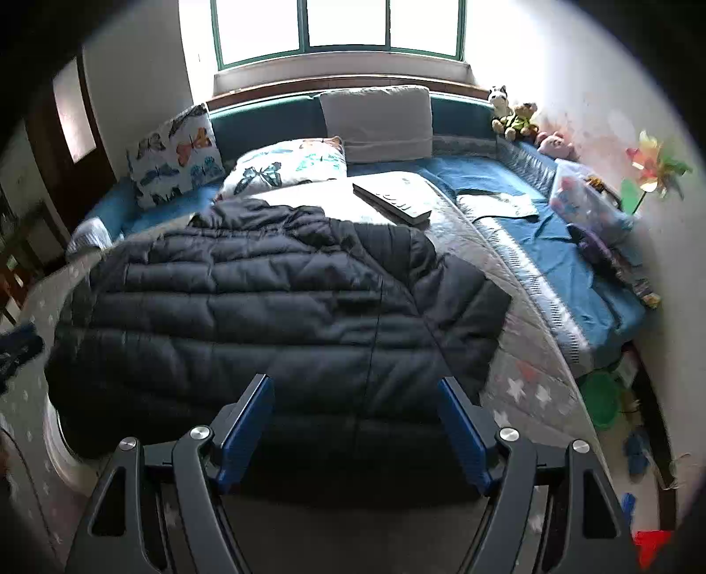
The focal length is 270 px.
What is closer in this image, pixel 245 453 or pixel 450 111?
pixel 245 453

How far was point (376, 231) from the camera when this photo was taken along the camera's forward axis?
22.0cm

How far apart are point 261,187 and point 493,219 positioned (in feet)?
3.027

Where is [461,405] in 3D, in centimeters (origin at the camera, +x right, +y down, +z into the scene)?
(4.0, 3.8, 9.0)

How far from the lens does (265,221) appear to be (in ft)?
0.871

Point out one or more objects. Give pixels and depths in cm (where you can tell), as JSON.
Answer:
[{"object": "pinwheel", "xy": [653, 164]}, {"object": "blue sofa", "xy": [508, 176], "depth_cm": 128.6}, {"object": "clear toy bin", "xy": [587, 203]}, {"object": "green bucket", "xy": [600, 397]}, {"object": "white remote-like box", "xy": [392, 195], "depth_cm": 43.1}]

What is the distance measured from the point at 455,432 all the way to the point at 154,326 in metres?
0.203

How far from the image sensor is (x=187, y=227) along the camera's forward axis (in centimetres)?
25.4

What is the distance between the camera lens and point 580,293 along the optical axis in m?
0.643

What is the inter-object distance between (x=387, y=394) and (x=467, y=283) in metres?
0.100

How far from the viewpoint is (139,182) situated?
111.9 centimetres

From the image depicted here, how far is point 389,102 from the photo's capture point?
1.229 m

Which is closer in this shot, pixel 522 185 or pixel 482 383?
pixel 482 383

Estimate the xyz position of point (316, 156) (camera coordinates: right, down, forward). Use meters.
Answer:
(-0.171, -0.671, 1.102)

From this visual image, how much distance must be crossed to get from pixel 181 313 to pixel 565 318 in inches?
32.99

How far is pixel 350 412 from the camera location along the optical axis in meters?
0.134

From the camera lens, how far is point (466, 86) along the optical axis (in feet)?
4.945

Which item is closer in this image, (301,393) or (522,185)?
(301,393)
